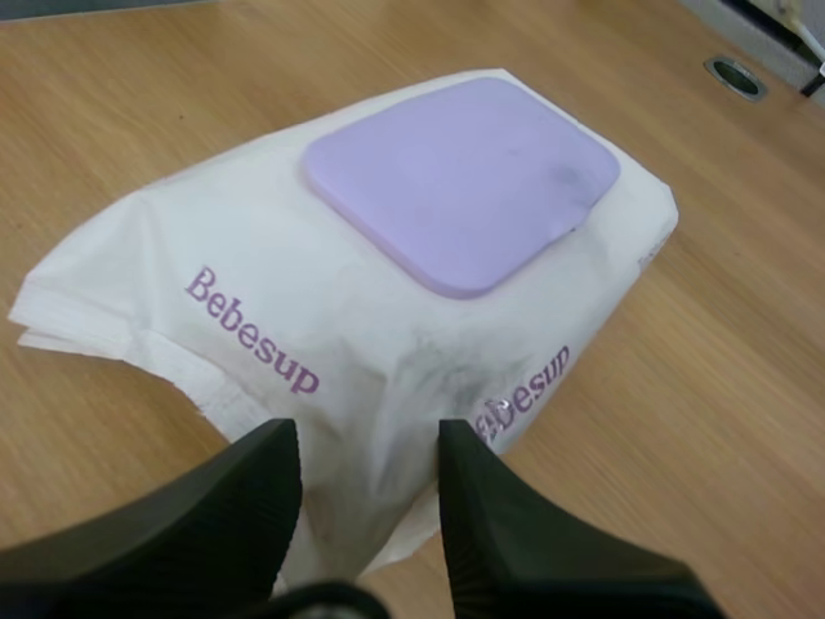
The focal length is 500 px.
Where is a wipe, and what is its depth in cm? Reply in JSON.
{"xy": [222, 280], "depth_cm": 12.5}
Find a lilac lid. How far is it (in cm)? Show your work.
Position in the image: (462, 179)
Edges: (387, 108), (547, 245)
Size in pixels = sqrt((547 - 387)^2 + (245 - 108)^2) = 211 px
True size: about 6.6 cm
Depth = focal length * true size / size in pixels = 500 * 6.6 / 211 = 15.6 cm
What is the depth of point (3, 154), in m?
0.18
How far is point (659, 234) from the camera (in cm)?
18.3
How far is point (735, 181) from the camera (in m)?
0.38
